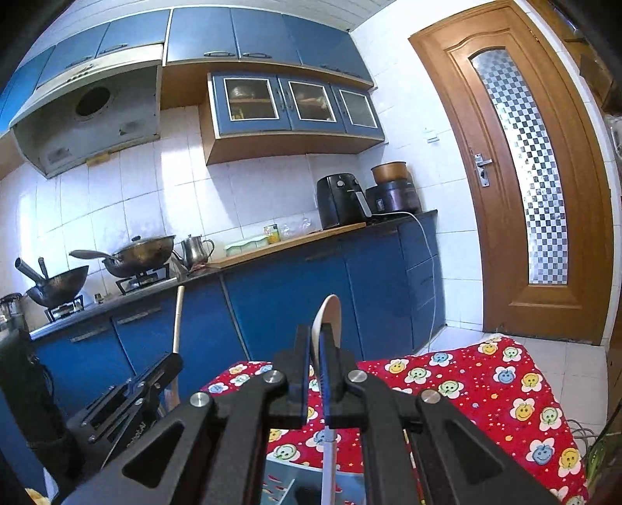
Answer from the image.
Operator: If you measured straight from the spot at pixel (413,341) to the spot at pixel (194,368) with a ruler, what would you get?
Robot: ~111.7 centimetres
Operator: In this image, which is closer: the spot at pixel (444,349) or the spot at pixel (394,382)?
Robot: The spot at pixel (394,382)
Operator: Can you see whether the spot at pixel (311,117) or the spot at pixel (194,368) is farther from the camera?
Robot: The spot at pixel (311,117)
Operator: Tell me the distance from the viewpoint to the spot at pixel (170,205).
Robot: ~101.7 centimetres
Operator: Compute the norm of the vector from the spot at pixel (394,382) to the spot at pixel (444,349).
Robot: ~117.1 centimetres
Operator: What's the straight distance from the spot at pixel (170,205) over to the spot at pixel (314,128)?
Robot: ~83.5 centimetres
